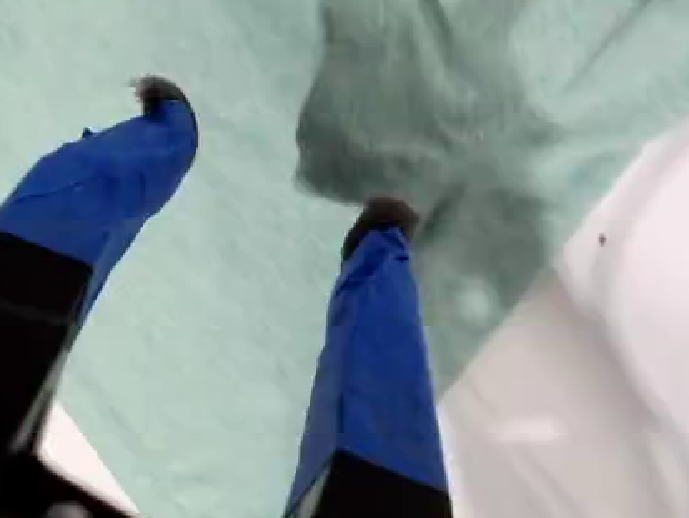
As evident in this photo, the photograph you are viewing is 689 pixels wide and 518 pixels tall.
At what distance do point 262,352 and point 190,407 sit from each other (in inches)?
1.78

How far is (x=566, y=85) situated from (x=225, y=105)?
0.12 meters

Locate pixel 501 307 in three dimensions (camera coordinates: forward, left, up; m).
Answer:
(0.256, -0.049, -0.015)

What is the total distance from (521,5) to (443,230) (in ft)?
0.23

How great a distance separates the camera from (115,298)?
12.75 inches

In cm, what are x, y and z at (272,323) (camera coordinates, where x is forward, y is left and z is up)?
(29.6, 2.6, -2.4)

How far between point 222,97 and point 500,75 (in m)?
0.10

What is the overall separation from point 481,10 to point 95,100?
15.2 cm

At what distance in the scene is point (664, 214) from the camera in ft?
0.75

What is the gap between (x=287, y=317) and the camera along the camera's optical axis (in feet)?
0.96

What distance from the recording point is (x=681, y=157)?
22.3cm

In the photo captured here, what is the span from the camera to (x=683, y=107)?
0.21m

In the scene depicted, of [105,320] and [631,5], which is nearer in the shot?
[631,5]

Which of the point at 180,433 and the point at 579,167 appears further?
the point at 180,433

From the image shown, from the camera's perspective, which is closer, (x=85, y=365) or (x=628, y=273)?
(x=628, y=273)

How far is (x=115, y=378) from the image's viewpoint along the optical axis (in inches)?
13.29

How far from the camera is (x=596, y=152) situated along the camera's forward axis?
0.23 meters

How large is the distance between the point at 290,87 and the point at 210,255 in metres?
0.07

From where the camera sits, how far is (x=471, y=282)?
0.840ft

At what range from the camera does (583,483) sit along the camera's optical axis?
0.865 ft

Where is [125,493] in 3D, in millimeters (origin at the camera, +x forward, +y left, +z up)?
(356, 96, -103)
